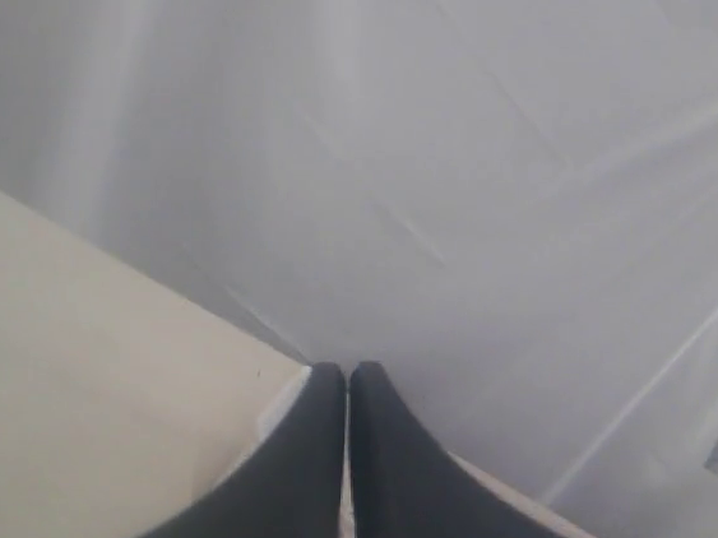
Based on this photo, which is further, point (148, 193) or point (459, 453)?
point (459, 453)

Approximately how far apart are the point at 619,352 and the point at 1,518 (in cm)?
96.7

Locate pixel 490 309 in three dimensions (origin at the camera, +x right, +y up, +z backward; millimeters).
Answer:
(205, -63, -986)

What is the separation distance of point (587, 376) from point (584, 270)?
0.629ft

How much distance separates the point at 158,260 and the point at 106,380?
395mm

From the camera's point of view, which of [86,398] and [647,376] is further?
[647,376]

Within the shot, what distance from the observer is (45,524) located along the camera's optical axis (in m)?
0.321

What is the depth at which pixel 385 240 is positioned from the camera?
921 mm

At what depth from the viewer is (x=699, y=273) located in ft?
3.423

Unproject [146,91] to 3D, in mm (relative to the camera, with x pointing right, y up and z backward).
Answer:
(-245, 205, -718)

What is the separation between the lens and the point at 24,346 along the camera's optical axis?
407mm

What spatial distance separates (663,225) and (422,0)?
52.0cm

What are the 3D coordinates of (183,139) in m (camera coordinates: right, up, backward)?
(-0.215, 0.158, -0.763)

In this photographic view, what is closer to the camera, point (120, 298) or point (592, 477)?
point (120, 298)

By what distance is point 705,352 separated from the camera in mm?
1109

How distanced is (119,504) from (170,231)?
0.487 m

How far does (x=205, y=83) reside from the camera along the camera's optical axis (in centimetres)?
74.7

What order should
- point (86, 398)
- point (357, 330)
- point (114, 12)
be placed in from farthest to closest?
point (357, 330), point (114, 12), point (86, 398)

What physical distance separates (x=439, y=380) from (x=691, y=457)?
22.21 inches

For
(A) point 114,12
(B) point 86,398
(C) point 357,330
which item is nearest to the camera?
(B) point 86,398

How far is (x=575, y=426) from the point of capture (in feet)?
3.595

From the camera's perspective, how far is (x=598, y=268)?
1.000 metres

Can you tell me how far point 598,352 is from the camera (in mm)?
1052
